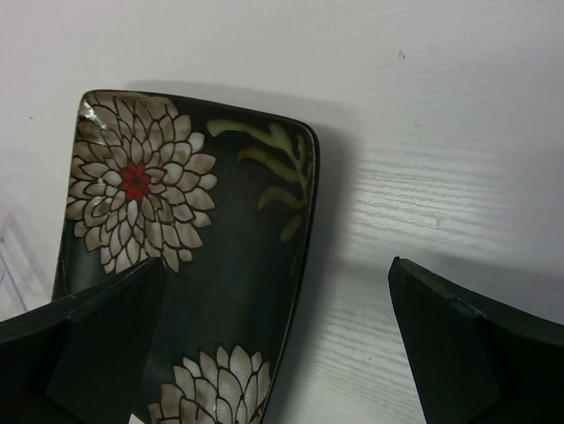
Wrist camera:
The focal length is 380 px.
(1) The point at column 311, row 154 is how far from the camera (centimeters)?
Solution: 16.9
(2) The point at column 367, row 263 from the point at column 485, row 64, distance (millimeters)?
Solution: 99
